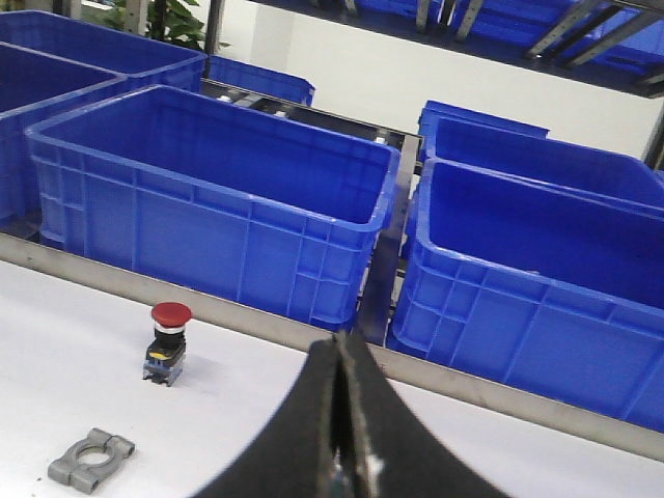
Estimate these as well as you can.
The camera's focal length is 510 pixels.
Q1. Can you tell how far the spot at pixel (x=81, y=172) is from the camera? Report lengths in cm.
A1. 59.8

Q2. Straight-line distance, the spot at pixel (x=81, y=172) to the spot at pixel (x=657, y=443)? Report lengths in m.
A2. 0.728

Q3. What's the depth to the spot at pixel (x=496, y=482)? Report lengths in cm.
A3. 49.7

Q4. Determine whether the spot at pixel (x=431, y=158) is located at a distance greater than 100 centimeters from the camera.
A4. no

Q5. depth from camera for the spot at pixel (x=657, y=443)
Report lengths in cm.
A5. 58.2

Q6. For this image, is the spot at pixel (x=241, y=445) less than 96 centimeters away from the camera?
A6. yes

